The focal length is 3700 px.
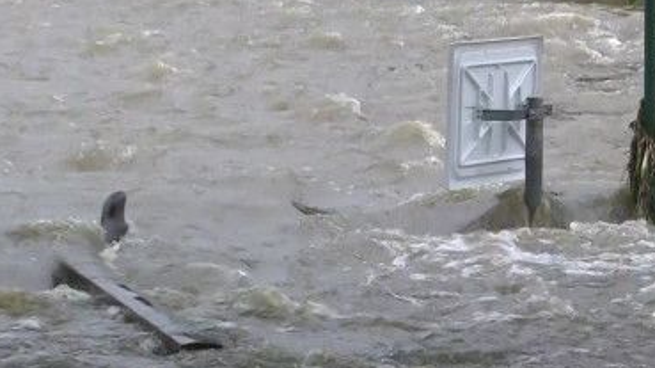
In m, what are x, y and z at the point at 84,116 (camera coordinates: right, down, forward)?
(-1.63, -0.45, 24.84)

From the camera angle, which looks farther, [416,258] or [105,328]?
[416,258]

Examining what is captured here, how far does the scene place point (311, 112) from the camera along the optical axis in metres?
25.1

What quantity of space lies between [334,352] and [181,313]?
1.41 metres

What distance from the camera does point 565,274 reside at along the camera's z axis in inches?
626

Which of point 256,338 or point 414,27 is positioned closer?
point 256,338

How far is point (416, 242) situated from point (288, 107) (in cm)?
848

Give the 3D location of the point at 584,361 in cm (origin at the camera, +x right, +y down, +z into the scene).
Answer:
(93, 64, 1331)

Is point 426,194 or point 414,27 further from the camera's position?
point 414,27

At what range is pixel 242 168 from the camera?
21.2 metres

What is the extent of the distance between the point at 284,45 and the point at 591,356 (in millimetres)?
18668

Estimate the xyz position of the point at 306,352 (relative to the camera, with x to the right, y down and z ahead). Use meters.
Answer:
(-0.08, 0.61, 13.42)

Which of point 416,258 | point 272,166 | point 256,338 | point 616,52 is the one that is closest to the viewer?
point 256,338

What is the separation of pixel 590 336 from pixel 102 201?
565 cm

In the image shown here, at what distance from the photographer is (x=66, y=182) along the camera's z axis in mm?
20382

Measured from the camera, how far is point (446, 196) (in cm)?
1871

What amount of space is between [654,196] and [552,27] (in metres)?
16.0

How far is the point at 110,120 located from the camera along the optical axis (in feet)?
80.6

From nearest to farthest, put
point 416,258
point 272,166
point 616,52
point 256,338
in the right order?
1. point 256,338
2. point 416,258
3. point 272,166
4. point 616,52

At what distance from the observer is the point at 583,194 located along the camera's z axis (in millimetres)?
18157

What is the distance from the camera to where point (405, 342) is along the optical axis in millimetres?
13861

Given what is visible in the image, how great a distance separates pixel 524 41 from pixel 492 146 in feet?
1.63

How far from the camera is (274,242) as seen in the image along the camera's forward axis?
1759 centimetres
